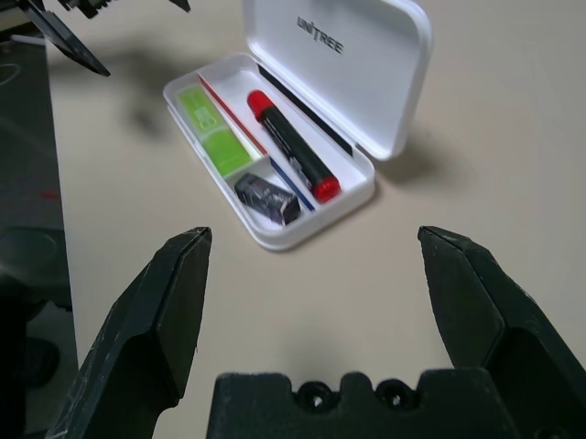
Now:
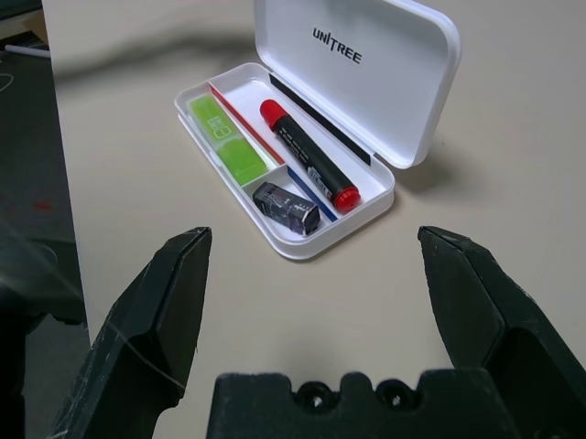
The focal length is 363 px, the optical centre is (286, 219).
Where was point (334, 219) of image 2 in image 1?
[313, 209]
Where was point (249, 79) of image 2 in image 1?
[238, 69]
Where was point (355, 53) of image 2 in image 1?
[337, 43]
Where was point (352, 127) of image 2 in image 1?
[335, 117]
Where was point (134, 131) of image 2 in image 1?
[124, 122]
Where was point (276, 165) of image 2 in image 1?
[260, 156]
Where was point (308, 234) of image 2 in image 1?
[287, 224]
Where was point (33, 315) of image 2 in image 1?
[33, 302]
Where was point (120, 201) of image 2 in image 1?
[108, 192]
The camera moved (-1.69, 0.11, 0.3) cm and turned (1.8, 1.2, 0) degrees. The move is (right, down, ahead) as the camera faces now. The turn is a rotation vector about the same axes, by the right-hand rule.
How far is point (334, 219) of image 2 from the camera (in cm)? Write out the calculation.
Same point in image 1: (313, 209)
Lens distortion: small
Corrected for the turn = (313, 209) rotated by (-1.8, -1.2, 0) degrees = (305, 220)
Shift in x = 305 − 334 = -29 px
Pixels from centre = 305 − 286 = 19 px
Depth = (focal length × move right − pixels from centre × move ahead) ÷ shift = (363 × (-1.69) − 19 × 0.3) ÷ (-29) = (-613.47 − 5.7) ÷ (-29) = -619.17 ÷ (-29) = 21.4 cm
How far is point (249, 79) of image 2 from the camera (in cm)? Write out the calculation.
Same point in image 1: (238, 69)
Lens distortion: small
Corrected for the turn = (238, 69) rotated by (-1.8, -1.2, 0) degrees = (231, 82)
Shift in x = 231 − 249 = -18 px
Pixels from centre = 231 − 286 = -55 px
Depth = (focal length × move right − pixels from centre × move ahead) ÷ shift = (363 × (-1.69) − (-55) × 0.3) ÷ (-18) = (-613.47 − (-16.5)) ÷ (-18) = -596.97 ÷ (-18) = 33.2 cm
